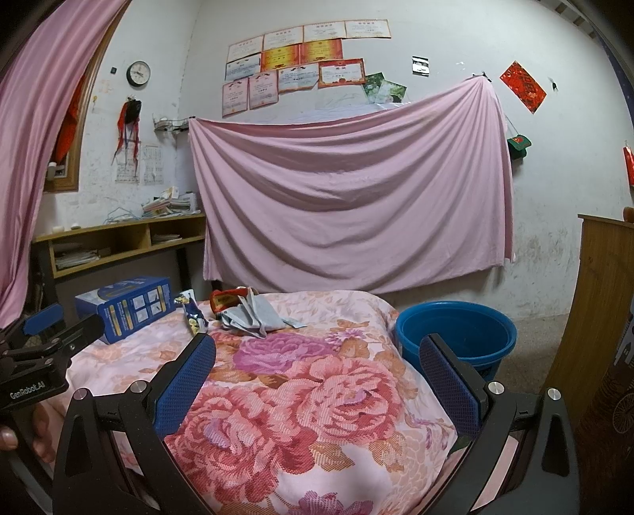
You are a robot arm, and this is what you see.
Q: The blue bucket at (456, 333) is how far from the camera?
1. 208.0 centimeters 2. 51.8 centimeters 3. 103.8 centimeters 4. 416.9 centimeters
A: 2. 51.8 centimeters
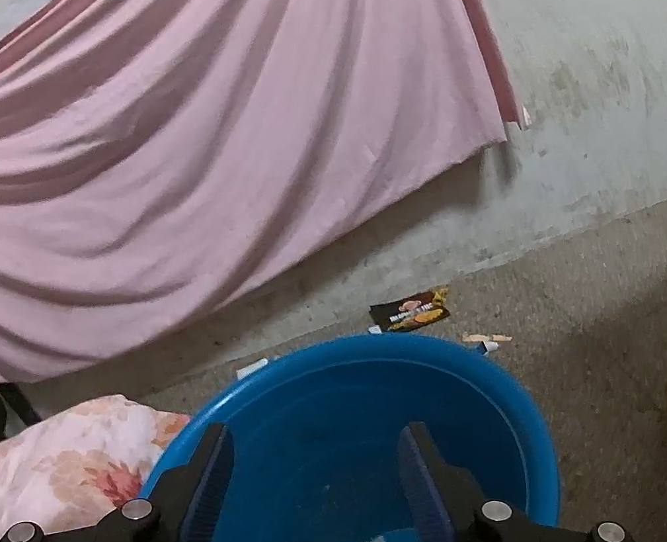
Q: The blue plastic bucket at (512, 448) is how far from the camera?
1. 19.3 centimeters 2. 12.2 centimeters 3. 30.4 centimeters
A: 1. 19.3 centimeters
